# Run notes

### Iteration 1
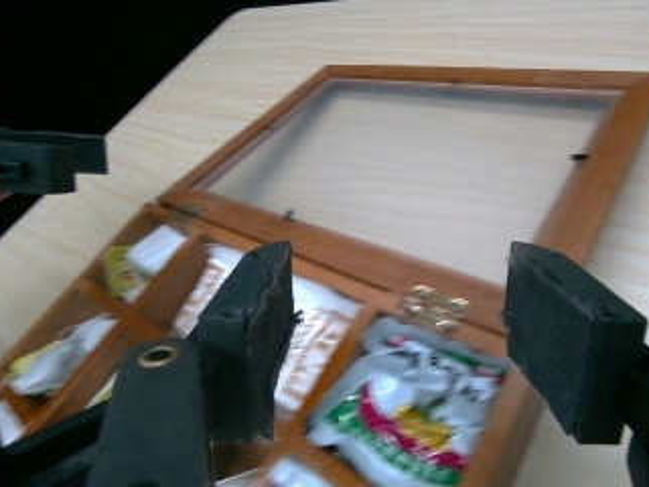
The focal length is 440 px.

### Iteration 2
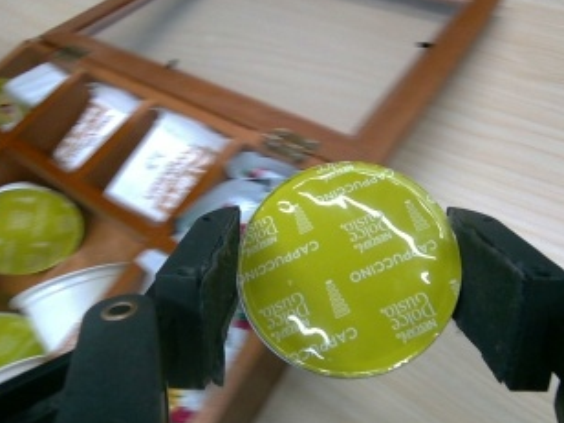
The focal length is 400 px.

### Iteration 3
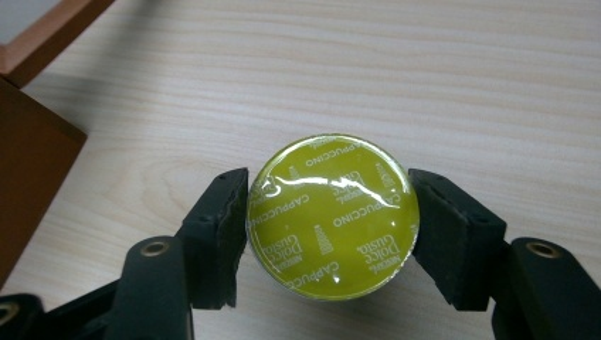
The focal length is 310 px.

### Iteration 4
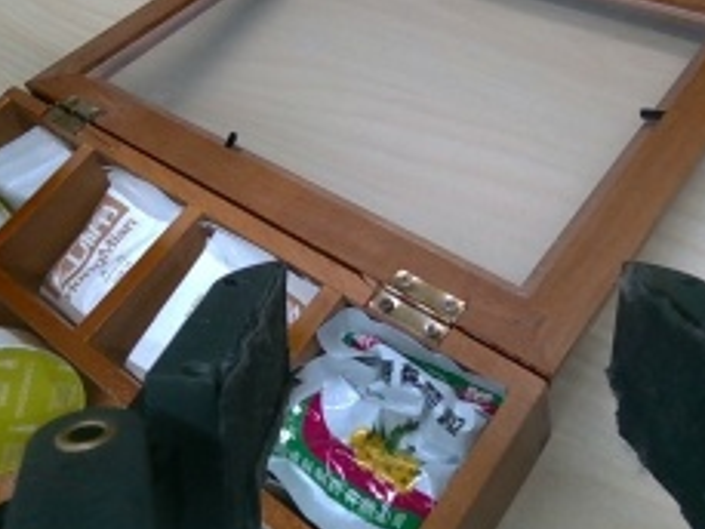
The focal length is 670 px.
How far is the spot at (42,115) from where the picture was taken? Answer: 27.9 cm.
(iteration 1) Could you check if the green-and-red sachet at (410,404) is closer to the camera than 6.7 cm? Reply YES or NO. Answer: NO.
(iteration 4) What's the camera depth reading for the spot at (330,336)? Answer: 19.3 cm.
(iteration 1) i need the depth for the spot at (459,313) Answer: 16.0 cm.
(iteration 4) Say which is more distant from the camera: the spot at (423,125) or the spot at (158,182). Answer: The spot at (423,125).
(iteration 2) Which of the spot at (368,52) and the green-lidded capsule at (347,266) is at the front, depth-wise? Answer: The green-lidded capsule at (347,266).
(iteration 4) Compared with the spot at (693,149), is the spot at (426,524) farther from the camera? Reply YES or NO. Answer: NO.
